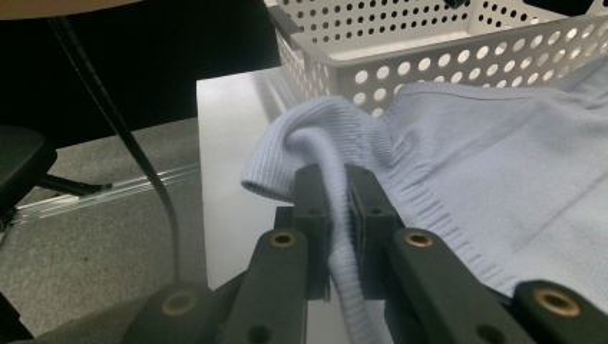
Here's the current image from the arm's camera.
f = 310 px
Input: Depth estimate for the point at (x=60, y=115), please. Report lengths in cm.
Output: Maybe 127.3cm.
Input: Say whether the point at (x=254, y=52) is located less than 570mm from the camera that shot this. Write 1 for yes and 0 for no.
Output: 0
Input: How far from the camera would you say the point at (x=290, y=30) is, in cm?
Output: I'd estimate 23.5cm.
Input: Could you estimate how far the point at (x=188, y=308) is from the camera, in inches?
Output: The camera is 2.2in from the point at (x=188, y=308).
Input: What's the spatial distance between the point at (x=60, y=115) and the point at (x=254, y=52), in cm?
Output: Around 83.8cm, point to point.
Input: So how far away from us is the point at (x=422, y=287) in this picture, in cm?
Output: It's about 5.7cm away.
